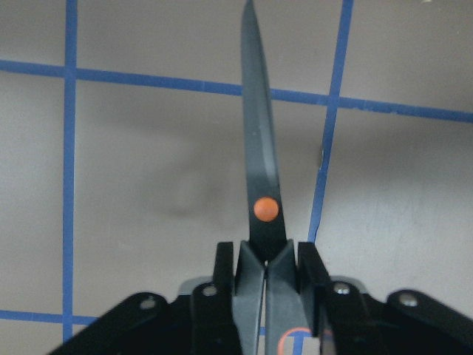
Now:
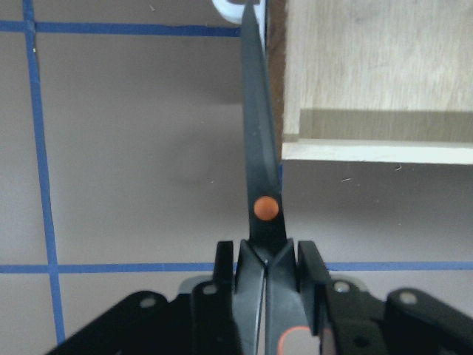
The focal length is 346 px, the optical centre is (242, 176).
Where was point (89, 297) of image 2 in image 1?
[98, 185]
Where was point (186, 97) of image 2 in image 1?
out of view
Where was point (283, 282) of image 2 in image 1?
moved
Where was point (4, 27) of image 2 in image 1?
out of view
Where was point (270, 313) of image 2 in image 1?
moved
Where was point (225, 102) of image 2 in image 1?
out of view
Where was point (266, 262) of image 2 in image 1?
moved
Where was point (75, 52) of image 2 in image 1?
out of view
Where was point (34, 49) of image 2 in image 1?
out of view
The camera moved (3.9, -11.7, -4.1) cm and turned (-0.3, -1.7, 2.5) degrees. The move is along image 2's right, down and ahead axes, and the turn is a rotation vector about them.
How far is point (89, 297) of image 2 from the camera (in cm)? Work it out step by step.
In image 1: (98, 185)
Lens distortion: small
With the camera's turn undone = (98, 185) rotated by (0.3, 1.7, -2.5) degrees = (110, 189)
Disparity in y = 189 - 297 = -108 px
Pixels from centre = 189 - 176 = 13 px
Depth = (focal length * move down - pixels from centre * move ahead) / disparity = (346 * (-11.7) - 13 * (-4.1)) / (-108) = (-4048.2 - (-53.3)) / (-108) = -3994.9 / (-108) = 37.0 cm
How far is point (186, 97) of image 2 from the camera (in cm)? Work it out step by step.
In image 1: out of view, so can't triangulate
Depth by eye ≈ 33.2 cm
